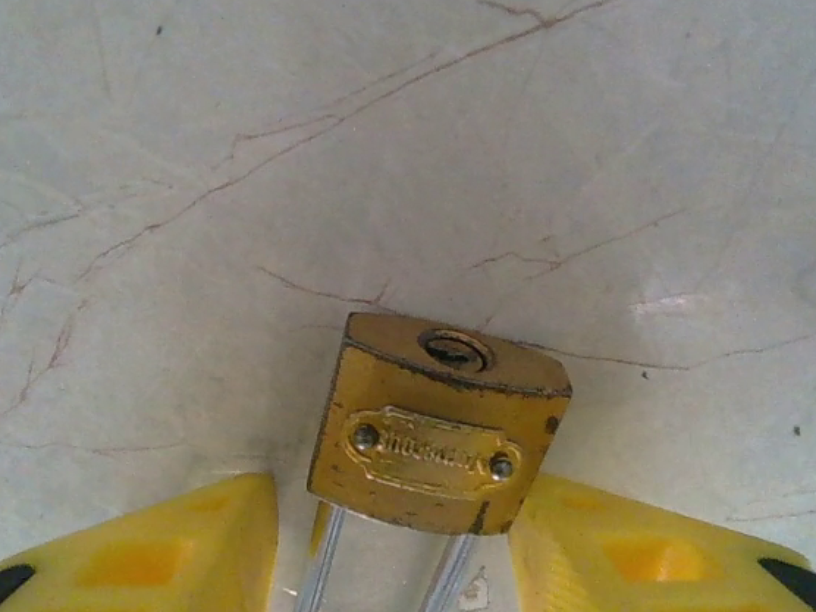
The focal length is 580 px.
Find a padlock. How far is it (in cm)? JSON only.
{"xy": [442, 416], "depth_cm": 6.7}
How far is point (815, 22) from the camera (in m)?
0.062
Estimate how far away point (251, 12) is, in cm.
6.4
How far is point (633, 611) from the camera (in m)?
0.055
